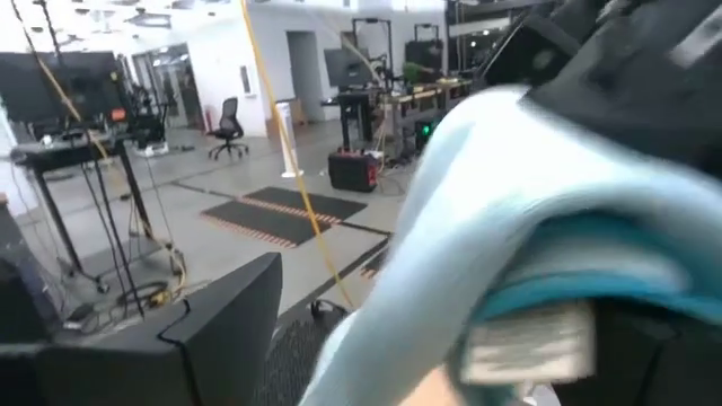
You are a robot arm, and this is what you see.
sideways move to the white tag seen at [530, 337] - Right 2.6 cm
